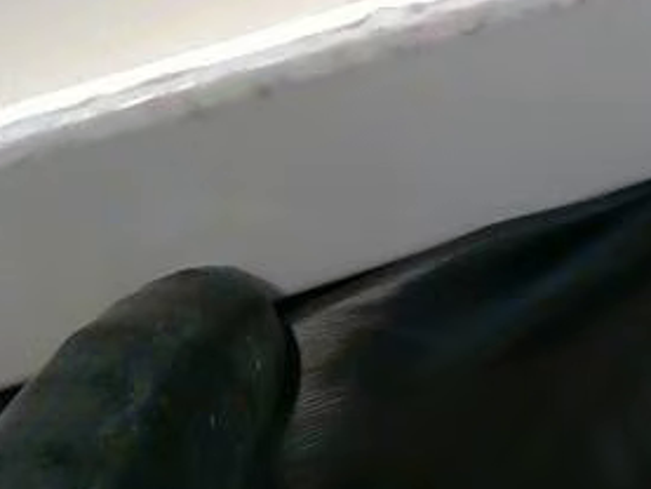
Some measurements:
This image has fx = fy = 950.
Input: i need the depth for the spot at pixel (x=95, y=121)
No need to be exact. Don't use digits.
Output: eight centimetres
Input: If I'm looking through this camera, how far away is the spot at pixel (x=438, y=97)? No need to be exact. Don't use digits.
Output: nine centimetres
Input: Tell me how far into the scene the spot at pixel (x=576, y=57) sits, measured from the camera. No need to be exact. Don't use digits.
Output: nine centimetres
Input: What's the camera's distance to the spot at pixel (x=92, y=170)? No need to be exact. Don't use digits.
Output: nine centimetres
